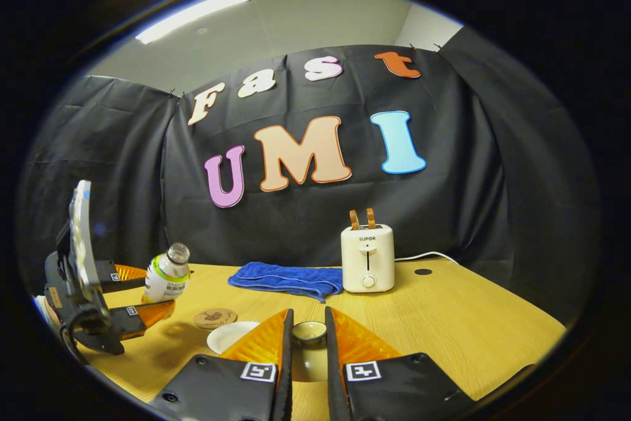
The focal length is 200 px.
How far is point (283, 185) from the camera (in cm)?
78.9
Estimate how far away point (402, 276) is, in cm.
50.7
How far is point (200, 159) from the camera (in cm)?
94.0
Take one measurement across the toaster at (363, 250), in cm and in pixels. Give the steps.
Physical size ≈ 12.3 cm
Opposite edges: (340, 251), (394, 250)
Size in the image = sqrt((394 - 340)^2 + (251 - 250)^2) = 54 px
